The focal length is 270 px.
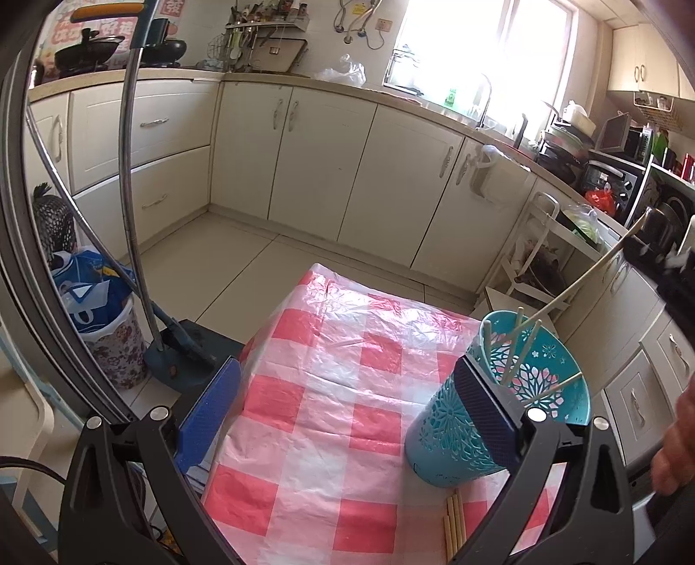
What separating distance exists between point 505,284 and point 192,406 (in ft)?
3.95

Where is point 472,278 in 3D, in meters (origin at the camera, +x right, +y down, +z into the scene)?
(0.627, -0.021, 1.217)

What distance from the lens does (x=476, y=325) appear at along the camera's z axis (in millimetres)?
440

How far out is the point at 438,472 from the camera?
193 millimetres

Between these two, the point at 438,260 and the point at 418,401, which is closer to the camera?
the point at 418,401

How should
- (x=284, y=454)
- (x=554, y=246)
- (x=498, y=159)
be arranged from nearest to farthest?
(x=284, y=454) → (x=498, y=159) → (x=554, y=246)

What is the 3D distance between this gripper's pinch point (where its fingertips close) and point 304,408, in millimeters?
159

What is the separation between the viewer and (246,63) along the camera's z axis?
3.682 feet

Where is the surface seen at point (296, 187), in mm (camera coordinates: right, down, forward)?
(-226, -439, 1164)

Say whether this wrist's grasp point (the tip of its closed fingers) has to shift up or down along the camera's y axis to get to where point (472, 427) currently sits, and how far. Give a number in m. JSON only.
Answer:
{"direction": "down", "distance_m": 0.069}

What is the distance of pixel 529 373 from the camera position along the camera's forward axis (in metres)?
0.22

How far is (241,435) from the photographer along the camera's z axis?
0.21 m

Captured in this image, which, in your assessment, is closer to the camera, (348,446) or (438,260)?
(348,446)

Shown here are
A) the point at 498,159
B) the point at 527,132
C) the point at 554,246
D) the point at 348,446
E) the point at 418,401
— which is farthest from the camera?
the point at 527,132

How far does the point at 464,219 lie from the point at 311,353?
101.1 cm

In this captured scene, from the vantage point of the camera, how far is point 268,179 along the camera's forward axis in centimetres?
116.6

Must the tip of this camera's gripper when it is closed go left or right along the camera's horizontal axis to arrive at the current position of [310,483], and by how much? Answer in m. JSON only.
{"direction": "left", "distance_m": 0.032}

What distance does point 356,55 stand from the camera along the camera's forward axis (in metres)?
1.15

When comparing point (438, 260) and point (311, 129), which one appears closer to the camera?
point (311, 129)

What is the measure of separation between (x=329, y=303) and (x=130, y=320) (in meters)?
0.50

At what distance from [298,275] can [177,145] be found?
80.8 cm

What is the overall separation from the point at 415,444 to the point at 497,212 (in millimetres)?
1087

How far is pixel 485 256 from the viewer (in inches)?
44.61

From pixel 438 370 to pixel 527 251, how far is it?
2.948 feet

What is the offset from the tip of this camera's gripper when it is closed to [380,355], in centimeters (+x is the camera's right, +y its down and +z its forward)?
(4.6, 6.0, 20.9)

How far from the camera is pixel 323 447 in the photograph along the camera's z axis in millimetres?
223

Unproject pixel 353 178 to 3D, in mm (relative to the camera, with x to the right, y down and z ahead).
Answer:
(35, -445, 1090)
